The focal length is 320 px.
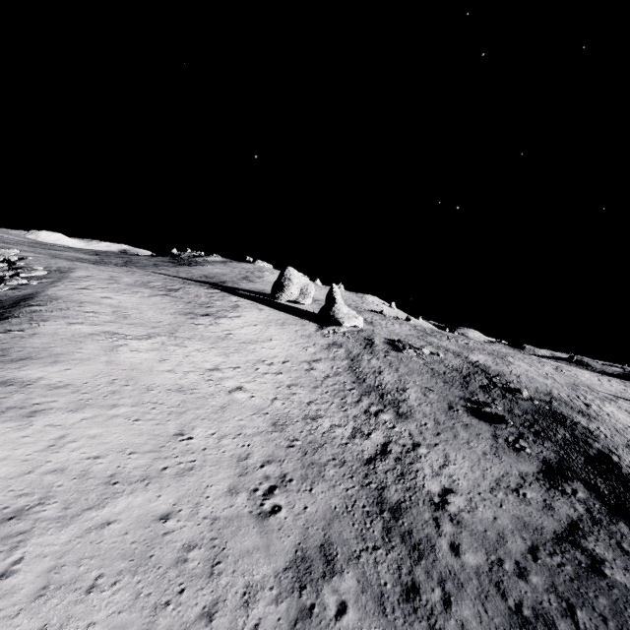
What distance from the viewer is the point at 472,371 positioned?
39.2m

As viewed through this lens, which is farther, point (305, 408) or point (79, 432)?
point (305, 408)

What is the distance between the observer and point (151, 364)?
22344 mm

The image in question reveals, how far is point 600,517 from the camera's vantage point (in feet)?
58.2

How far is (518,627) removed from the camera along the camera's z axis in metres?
10.5

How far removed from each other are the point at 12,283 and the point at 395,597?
38128 millimetres

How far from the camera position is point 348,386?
30.0m

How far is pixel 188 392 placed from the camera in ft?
68.5

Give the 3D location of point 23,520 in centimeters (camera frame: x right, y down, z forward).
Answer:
(-862, 606, 930)

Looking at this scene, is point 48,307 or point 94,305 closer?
point 48,307

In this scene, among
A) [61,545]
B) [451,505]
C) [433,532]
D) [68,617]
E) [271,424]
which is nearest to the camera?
[68,617]

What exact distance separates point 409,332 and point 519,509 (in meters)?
38.9

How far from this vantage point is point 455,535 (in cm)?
1457

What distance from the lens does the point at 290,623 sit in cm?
885

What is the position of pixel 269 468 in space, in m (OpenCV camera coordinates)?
(-2.33, 7.81, 16.06)

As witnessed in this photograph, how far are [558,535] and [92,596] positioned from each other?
19795 mm

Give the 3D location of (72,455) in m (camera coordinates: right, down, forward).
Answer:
(-9.56, 5.52, 12.41)

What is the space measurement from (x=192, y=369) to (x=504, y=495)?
22134 mm

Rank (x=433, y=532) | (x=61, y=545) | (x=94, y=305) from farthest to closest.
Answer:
(x=94, y=305) → (x=433, y=532) → (x=61, y=545)

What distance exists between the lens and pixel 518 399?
33.2 meters

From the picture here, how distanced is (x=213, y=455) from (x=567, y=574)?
53.7 ft

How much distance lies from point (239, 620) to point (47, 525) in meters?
6.34

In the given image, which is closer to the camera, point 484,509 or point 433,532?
point 433,532
